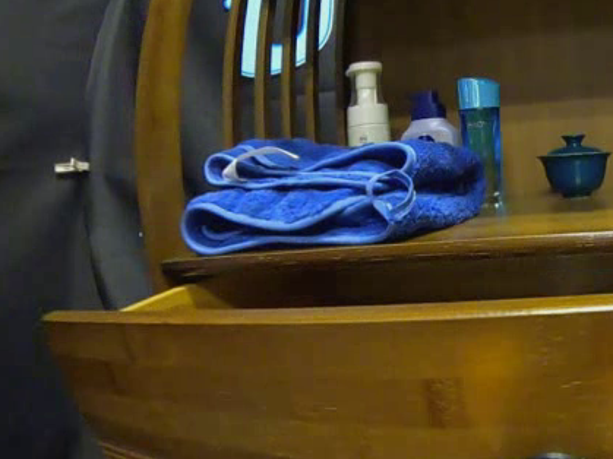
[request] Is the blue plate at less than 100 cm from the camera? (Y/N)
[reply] This photo doesn't show any blue plate.
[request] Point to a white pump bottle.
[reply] (367, 105)
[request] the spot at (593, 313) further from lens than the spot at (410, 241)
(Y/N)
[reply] N.
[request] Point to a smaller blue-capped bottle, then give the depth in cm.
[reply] (429, 120), 46.6 cm
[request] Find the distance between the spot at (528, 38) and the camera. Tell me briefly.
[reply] 49.7 cm from the camera.
